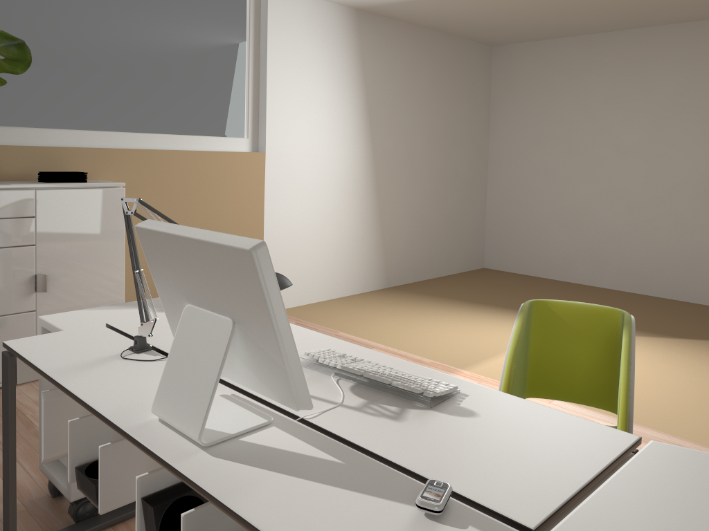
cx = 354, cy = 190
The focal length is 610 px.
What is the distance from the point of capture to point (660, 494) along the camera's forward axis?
110 centimetres

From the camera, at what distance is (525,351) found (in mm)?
2015

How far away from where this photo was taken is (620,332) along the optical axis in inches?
78.1

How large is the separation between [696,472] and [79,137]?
3.77 metres

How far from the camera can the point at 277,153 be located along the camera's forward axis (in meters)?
4.96

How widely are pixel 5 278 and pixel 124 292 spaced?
2.21ft

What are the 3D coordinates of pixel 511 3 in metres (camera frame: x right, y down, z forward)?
(1.34, -1.59, 5.20)

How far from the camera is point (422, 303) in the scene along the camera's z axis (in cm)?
542

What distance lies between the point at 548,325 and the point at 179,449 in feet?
4.37

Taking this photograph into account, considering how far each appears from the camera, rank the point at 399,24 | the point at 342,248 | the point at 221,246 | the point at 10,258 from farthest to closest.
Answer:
the point at 399,24 → the point at 342,248 → the point at 10,258 → the point at 221,246

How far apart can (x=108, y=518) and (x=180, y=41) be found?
3238mm

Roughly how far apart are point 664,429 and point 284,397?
250 cm

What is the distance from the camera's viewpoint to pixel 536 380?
6.77 ft

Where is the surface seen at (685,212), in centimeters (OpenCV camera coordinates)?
(312, 21, 576)

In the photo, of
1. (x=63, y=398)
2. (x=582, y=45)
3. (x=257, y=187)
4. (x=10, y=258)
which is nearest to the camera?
(x=63, y=398)

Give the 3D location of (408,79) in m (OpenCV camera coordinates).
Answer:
(0.54, -1.11, 6.11)

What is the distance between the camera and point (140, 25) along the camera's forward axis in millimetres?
4196

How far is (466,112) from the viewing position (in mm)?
6854

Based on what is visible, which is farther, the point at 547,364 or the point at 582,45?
the point at 582,45

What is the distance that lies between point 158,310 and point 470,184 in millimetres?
5123

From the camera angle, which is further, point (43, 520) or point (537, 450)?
point (43, 520)

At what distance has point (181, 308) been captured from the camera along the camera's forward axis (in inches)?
56.2

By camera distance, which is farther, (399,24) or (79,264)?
(399,24)
